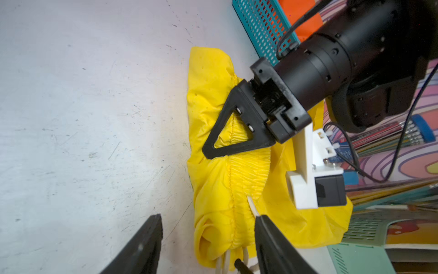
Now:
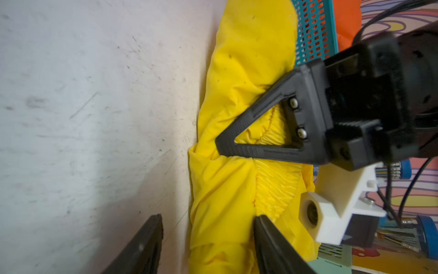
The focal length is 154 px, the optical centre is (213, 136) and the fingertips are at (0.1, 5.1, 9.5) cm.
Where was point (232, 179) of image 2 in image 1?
[211, 173]
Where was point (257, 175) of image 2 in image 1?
[230, 167]
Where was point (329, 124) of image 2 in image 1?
[264, 117]
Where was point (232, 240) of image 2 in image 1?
[213, 210]
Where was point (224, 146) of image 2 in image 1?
[208, 153]
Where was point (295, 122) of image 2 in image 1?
[244, 122]
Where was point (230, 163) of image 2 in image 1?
[209, 163]
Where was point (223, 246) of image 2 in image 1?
[207, 215]
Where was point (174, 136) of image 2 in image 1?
[171, 156]
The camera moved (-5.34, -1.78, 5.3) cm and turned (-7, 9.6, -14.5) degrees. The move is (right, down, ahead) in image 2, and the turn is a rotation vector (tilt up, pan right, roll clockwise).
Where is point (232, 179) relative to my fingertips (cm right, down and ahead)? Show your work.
In image 1: (211, 173)
Lens distortion: small
With the camera's turn undone = (211, 173) rotated by (7, -9.6, 14.5) degrees = (179, 149)
Shift in x = 179 - 232 = -53 px
Pixels from centre = 179 - 213 = -34 px
Depth = (focal length · move right - pixels from centre · move ahead) / shift = (154 · (-5.34) - (-34) · 5.3) / (-53) = (-822.36 - (-180.2)) / (-53) = -642.16 / (-53) = 12.1 cm
Right of the camera ≈ 1.5 cm
Down from the camera ≈ 3.1 cm
Offset = (right, down, depth) - fingertips = (1.5, 3.1, 12.1) - (0.1, 5.1, 9.5) = (1.4, -2.0, 2.6) cm
Between the fingers? no
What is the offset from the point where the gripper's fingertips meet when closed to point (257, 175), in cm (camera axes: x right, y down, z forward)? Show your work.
In image 1: (230, 167)
Lens distortion: small
With the camera's turn undone = (230, 167) rotated by (7, -9.6, 14.5) degrees = (198, 148)
Shift in x = 198 - 257 = -59 px
Pixels from centre = 198 - 213 = -15 px
Depth = (focal length · move right - pixels from centre · move ahead) / shift = (154 · (-5.34) - (-15) · 5.3) / (-59) = (-822.36 - (-79.5)) / (-59) = -742.86 / (-59) = 12.6 cm
Right of the camera ≈ 3.6 cm
Down from the camera ≈ 3.0 cm
Offset = (right, down, depth) - fingertips = (3.6, 3.0, 12.6) - (0.1, 5.1, 9.5) = (3.5, -2.1, 3.1) cm
Between the fingers? no
